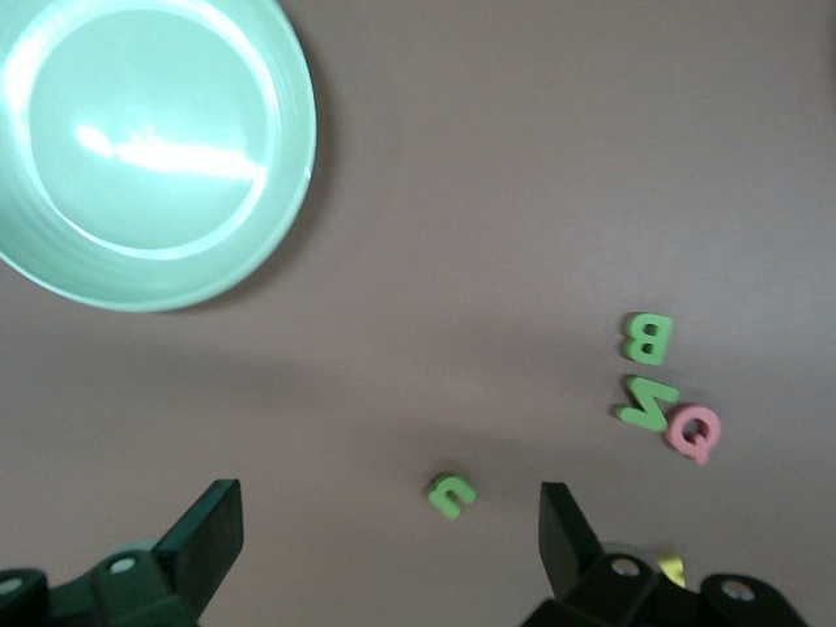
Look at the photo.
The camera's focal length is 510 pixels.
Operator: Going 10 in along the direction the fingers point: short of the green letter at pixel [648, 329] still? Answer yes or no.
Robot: no
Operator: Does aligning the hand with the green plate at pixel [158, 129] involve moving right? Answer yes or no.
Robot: no
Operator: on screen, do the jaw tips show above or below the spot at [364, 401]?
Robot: The jaw tips appear below the spot at [364, 401] in the picture.
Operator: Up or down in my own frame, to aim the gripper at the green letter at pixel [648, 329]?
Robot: For pointing at the green letter at pixel [648, 329], the required vertical shift in the gripper frame is up.
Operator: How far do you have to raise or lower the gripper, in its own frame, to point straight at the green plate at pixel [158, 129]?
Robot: In gripper coordinates, the vertical correction needed to align with the green plate at pixel [158, 129] is 16 cm up.
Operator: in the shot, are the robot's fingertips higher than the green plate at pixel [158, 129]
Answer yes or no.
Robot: No.
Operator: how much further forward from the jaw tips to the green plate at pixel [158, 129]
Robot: The axial distance from the jaws to the green plate at pixel [158, 129] is 14 cm.
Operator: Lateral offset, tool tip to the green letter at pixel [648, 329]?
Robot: The horizontal offset in the image from the tool tip to the green letter at pixel [648, 329] is 15 cm to the right.
